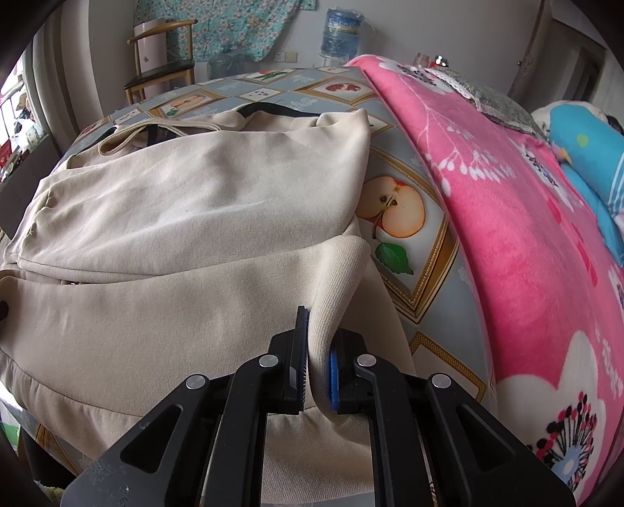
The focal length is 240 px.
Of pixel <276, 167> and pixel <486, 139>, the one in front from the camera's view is pixel <276, 167>.
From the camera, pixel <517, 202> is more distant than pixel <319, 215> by 3.8 centimetres.
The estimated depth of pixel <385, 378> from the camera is 6.8 centimetres.
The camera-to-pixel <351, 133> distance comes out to 19.9 centimetres.
